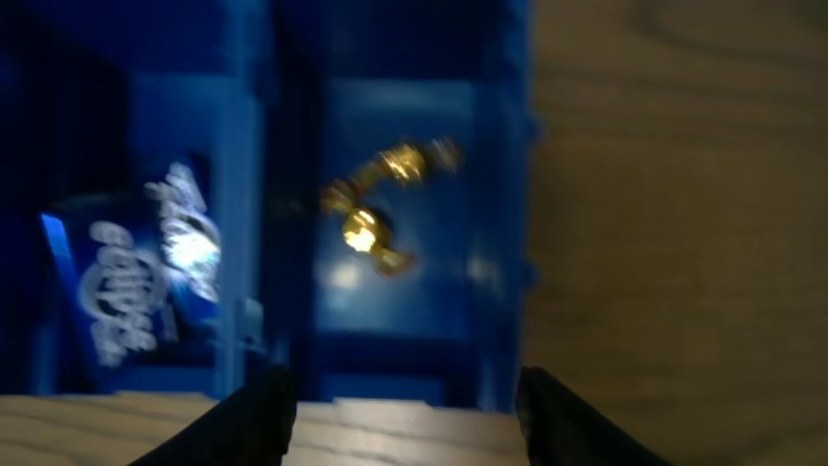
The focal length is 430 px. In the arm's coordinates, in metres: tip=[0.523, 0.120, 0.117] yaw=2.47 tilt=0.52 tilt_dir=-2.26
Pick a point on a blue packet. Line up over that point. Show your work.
Blue packet: pixel (142, 280)
Where the gripper would land: (411, 299)
Error right in the picture ≈ -0.123 m
Error up in the picture ≈ 0.010 m
Picture right, in the arm's axes = (cos(yaw), sin(yaw)) = (cos(2.47), sin(2.47)) = (-0.783, 0.622)
Picture up, in the arm's axes = (-sin(yaw), cos(yaw)) = (-0.622, -0.783)
Move = error right × picture right + error up × picture up = -0.123 × (-0.783, 0.622) + 0.010 × (-0.622, -0.783) = (0.090, -0.084) m
Goal = tip + move = (0.523, 0.120) + (0.090, -0.084) = (0.613, 0.036) m
Length of the move = √(0.090² + (-0.084)²) = 0.123 m
Already lined up (within 0.02 m)? 0.123 ≥ 0.02, so no
